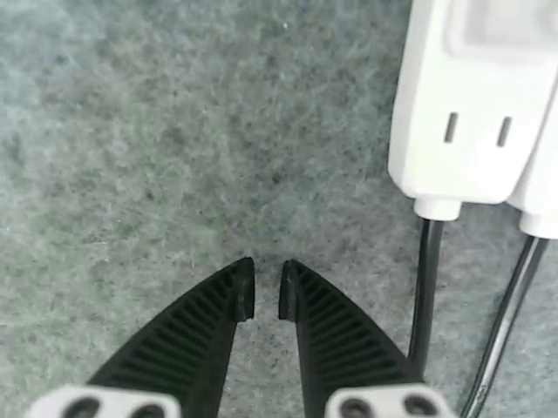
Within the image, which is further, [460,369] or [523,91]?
[460,369]

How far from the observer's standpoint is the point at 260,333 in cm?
13.2

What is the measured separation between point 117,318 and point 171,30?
0.300 feet

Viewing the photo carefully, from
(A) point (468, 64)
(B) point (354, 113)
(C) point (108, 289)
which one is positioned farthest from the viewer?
(C) point (108, 289)

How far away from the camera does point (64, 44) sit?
0.332 feet

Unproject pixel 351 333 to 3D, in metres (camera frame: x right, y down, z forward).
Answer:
(0.015, 0.030, 0.094)

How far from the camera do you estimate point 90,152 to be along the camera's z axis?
0.366ft

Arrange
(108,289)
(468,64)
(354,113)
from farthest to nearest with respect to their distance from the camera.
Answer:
(108,289)
(354,113)
(468,64)

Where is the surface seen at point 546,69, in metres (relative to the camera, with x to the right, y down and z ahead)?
(0.056, -0.030, 0.085)

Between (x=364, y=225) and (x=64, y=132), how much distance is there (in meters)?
0.089

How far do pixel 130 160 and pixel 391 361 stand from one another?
3.39 inches

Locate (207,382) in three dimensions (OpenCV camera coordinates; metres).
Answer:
(-0.017, 0.036, 0.082)

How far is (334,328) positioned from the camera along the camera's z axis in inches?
3.77

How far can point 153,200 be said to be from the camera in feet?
0.381

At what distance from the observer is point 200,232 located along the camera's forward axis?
119 millimetres

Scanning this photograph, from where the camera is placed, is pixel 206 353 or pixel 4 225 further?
pixel 4 225

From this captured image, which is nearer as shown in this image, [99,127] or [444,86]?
[444,86]

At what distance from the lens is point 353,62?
102 millimetres

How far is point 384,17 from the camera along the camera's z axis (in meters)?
0.098

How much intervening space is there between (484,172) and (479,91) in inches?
0.75

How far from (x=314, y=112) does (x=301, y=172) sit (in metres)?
0.017

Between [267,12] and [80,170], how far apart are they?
68mm

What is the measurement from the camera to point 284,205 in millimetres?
116
